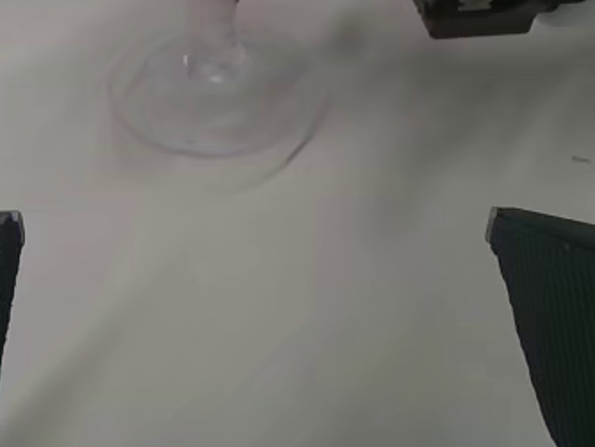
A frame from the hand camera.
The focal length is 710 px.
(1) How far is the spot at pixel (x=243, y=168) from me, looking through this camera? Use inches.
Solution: ~9.0 inches.
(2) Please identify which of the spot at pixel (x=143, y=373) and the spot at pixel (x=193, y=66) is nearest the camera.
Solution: The spot at pixel (x=143, y=373).
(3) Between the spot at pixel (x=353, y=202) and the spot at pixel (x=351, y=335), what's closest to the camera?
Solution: The spot at pixel (x=351, y=335).
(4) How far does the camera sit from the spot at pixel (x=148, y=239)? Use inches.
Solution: ~8.1 inches.
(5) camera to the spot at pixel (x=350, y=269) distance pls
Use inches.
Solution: ~8.0 inches.
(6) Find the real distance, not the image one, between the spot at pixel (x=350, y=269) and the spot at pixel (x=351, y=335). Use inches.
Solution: ~0.9 inches.
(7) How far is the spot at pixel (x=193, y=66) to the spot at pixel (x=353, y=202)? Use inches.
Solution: ~3.1 inches.
